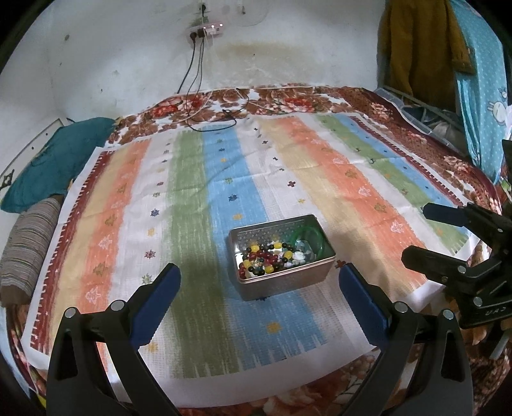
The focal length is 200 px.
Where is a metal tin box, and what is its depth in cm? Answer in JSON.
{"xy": [285, 282], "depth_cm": 25.9}
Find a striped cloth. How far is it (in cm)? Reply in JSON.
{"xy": [198, 198], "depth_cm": 43.8}
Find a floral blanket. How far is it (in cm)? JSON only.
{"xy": [288, 102], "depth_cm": 87.5}
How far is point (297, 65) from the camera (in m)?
0.890
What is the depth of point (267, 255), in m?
0.326
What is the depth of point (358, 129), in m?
0.750
